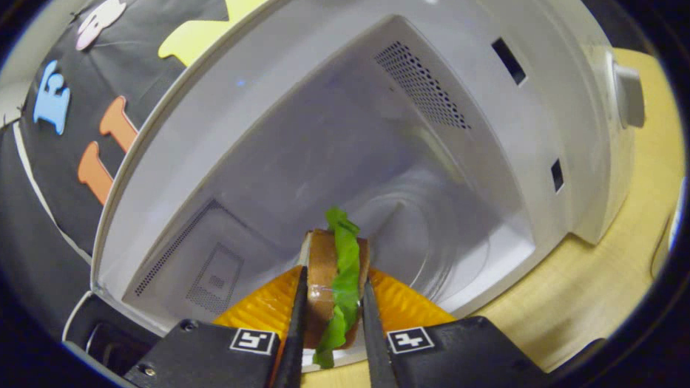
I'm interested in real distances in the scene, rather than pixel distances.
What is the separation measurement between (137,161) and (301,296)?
101 millimetres

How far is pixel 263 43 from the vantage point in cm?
6.0

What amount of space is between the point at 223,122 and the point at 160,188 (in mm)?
46

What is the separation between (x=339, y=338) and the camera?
0.098 meters

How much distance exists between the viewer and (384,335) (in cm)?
7.0

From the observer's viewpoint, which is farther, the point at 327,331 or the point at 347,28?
the point at 327,331

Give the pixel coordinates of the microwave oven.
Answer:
[322, 148]

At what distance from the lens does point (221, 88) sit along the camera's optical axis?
0.215 feet

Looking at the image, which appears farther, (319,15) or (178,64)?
(178,64)

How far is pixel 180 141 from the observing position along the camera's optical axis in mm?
72

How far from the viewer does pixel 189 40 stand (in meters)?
0.347

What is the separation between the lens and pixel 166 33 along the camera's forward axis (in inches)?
12.72

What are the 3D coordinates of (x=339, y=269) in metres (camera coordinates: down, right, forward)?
(0.044, -0.002, 0.116)

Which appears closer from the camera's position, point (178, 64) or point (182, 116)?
point (182, 116)

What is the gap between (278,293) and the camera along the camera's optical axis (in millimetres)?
102

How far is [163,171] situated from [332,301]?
0.328 ft

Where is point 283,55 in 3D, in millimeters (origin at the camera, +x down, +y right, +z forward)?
(-51, -19, 64)

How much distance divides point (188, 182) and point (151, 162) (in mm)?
20

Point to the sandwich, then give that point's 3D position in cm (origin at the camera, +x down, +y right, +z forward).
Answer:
[333,281], at (5.0, -0.5, 11.1)

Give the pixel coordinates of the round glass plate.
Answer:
[441,237]
